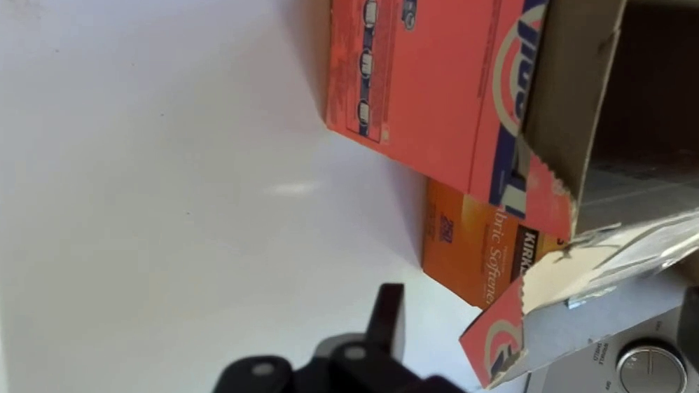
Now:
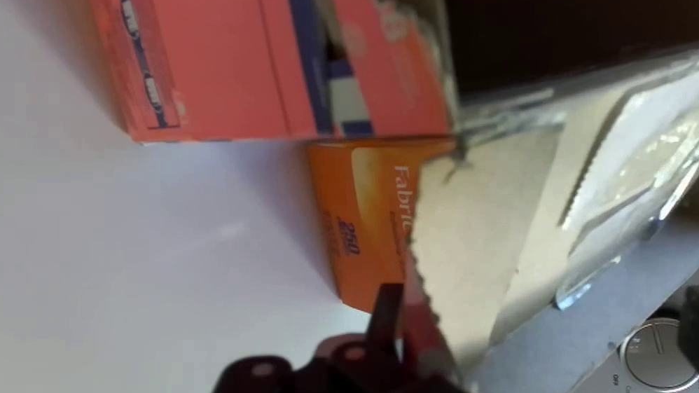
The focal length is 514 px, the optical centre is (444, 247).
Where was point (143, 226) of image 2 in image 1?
[316, 189]
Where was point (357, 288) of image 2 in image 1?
[438, 264]
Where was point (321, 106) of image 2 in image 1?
[497, 193]
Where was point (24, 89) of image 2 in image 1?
[277, 86]
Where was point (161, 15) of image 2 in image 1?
[394, 80]
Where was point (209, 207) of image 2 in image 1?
[358, 184]
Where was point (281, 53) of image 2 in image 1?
[481, 152]
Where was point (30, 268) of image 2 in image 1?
[248, 203]
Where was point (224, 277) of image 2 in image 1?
[353, 234]
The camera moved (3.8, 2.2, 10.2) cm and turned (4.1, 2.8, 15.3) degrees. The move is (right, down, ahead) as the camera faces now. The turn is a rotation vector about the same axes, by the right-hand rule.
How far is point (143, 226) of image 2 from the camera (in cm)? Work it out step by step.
Match in image 1: (316, 189)
Lens distortion: small
With the camera's turn undone = (316, 189) rotated by (-4.1, -2.8, -15.3) degrees = (284, 265)
Shift in x = 284 - 143 = 141 px
Pixels from centre = 284 - 444 = -160 px
Depth = (focal length × move right - pixels from centre × move ahead) / shift = (514 × 3.8 - (-160) × 10.2) / 141 = (1953.2 - (-1632)) / 141 = 3585.2 / 141 = 25.4 cm
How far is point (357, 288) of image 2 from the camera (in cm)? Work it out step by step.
Match in image 1: (438, 264)
Lens distortion: small
With the camera's turn undone = (438, 264) rotated by (-4.1, -2.8, -15.3) degrees = (423, 305)
Shift in x = 423 - 357 = 66 px
Pixels from centre = 423 - 444 = -21 px
Depth = (focal length × move right - pixels from centre × move ahead) / shift = (514 × 3.8 - (-21) × 10.2) / 66 = (1953.2 - (-214.2)) / 66 = 2167.4 / 66 = 32.8 cm
